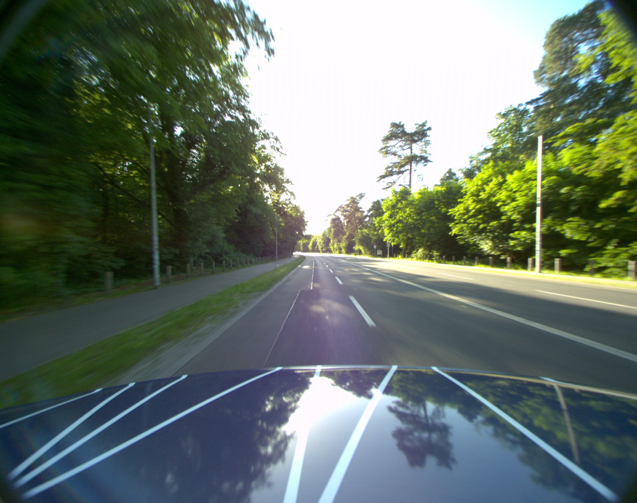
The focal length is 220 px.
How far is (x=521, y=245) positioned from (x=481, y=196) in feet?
23.8

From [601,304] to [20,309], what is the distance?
625 inches

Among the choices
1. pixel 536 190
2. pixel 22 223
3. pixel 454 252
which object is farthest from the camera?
pixel 454 252

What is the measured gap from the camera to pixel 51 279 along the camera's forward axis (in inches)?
255

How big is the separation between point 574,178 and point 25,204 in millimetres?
25856

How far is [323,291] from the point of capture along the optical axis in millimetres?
9413

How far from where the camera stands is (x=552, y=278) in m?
11.8

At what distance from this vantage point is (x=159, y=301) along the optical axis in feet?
25.7

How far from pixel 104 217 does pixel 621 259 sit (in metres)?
30.2

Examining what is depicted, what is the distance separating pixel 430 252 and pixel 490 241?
13.1 m

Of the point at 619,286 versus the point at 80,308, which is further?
the point at 619,286

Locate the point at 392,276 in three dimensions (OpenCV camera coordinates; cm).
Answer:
(444, 137, 1357)

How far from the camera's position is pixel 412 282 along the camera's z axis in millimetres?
10893

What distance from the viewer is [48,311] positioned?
6280mm

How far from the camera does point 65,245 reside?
6492 millimetres

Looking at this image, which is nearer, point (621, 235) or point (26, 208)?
point (26, 208)

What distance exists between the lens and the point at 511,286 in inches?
362

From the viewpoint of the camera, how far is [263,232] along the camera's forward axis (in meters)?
33.2

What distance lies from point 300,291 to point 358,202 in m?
60.1

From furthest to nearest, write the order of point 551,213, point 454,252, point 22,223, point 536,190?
point 454,252
point 551,213
point 536,190
point 22,223

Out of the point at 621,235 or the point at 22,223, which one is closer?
the point at 22,223

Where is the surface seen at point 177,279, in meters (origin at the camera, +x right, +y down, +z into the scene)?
(-8.64, 1.53, 13.57)

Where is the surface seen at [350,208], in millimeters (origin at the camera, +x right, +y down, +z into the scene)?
(9652, -14002, 69473)
